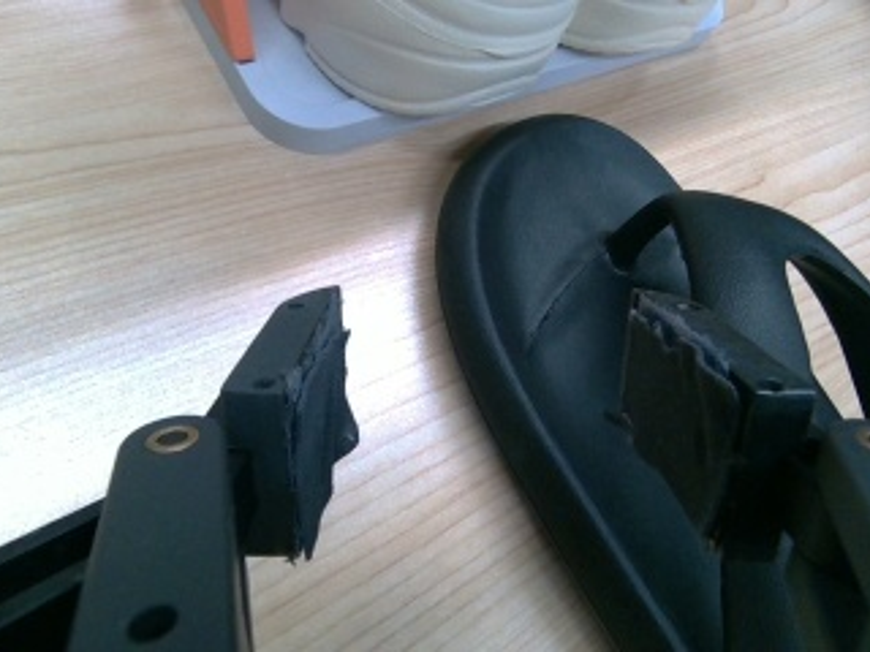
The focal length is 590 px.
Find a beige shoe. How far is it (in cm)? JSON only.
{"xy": [428, 58], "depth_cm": 17.0}
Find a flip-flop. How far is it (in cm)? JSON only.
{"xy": [547, 256], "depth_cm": 18.7}
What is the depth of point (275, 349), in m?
0.084
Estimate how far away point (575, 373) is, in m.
0.176
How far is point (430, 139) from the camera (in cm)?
21.1
